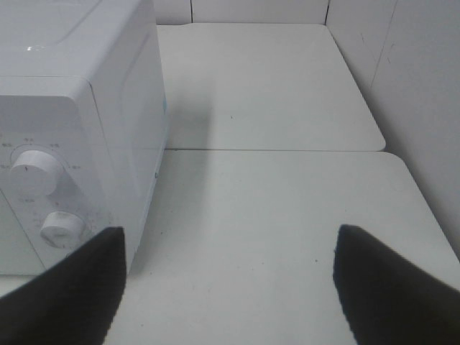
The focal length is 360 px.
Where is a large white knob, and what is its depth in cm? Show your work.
Location: (36, 172)
Edges: (26, 194), (45, 152)
Size in pixels = sqrt((45 - 26)^2 + (194 - 152)^2) = 46 px
True size: about 4.0 cm
Distance = focal length * true size / size in pixels = 360 * 4.0 / 46 = 31.3 cm
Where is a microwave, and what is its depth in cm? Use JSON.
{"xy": [83, 118], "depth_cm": 28.1}
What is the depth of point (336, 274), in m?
0.12
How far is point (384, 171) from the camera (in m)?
0.58
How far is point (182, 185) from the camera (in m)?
0.55
